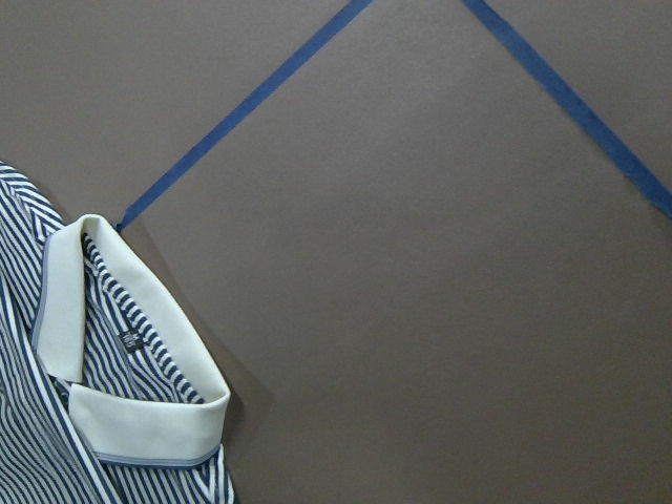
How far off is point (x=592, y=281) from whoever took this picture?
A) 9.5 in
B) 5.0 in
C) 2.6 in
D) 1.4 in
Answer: A
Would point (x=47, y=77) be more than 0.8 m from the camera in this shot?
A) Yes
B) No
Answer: B
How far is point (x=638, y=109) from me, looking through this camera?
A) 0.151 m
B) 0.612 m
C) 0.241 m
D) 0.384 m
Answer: C
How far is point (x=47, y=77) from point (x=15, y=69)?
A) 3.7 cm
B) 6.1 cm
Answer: A
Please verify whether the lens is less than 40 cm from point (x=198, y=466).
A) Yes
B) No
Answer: A
